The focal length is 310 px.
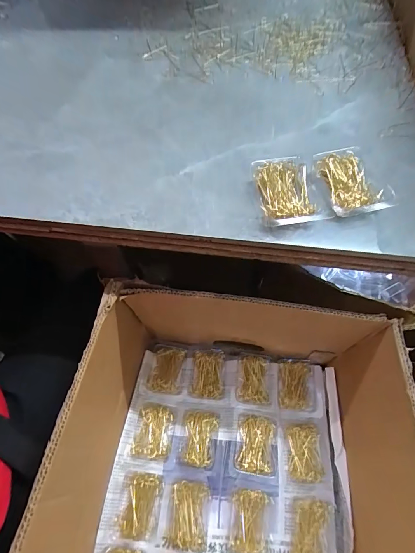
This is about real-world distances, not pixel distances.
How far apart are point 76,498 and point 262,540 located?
0.252 meters

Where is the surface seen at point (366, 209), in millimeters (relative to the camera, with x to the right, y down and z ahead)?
(160, -67, 313)

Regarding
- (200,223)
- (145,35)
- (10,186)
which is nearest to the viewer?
(200,223)

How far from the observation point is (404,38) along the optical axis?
0.476 meters

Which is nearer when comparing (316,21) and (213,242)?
(213,242)

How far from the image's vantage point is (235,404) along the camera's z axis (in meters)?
0.495

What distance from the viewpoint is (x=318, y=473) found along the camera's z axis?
1.405ft

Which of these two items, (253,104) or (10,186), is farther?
(253,104)

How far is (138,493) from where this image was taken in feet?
1.396

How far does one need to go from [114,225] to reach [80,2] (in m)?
0.626

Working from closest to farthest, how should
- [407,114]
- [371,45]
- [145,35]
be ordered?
[407,114] < [371,45] < [145,35]

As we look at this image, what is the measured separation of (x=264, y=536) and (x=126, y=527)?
18.4 centimetres

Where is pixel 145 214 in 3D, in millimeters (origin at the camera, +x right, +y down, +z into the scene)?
(-65, -65, 327)

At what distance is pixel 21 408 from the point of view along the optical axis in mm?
391

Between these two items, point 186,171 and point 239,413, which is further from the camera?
point 239,413

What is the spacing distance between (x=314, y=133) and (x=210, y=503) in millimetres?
516

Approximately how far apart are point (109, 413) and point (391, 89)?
1.917 feet

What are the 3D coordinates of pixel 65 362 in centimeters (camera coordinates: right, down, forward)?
(-20.0, 12.2, 43.8)

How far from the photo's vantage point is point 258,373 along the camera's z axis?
496 millimetres

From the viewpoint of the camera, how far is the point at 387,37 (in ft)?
1.577

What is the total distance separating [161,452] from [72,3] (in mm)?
881

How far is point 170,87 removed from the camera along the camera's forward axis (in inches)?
18.22

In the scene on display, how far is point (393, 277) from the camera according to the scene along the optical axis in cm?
65.3
